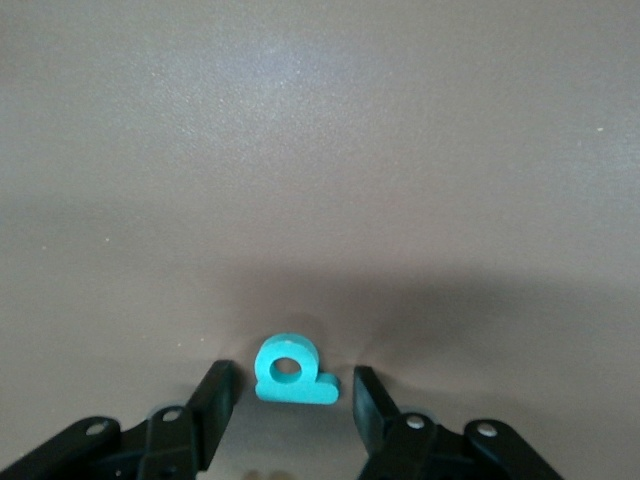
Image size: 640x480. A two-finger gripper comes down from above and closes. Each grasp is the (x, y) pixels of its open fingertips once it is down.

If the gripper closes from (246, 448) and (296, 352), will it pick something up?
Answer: No

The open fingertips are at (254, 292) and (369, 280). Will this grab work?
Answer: No

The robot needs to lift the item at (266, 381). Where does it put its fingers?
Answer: [[299, 419], [300, 306]]

